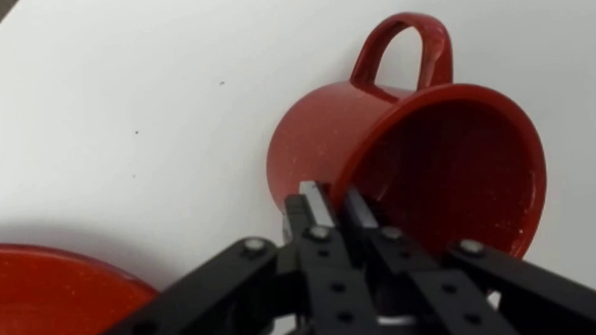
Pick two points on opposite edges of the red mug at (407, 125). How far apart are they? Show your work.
Actual size ≈ 10.9 cm
Edge pixels: (301, 99), (545, 161)
Apparent size = sqrt((545 - 301)^2 + (161 - 99)^2) = 252 px
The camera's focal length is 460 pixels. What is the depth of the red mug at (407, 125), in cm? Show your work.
Distance from the camera = focal length * actual size / apparent size = 460 * 10.9 / 252 = 19.9 cm
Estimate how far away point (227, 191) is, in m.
0.262
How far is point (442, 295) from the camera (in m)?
0.096
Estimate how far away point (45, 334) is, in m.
0.261
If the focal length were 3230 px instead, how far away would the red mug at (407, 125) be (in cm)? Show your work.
Distance from the camera = focal length * actual size / apparent size = 3230 * 10.9 / 252 = 139.7 cm
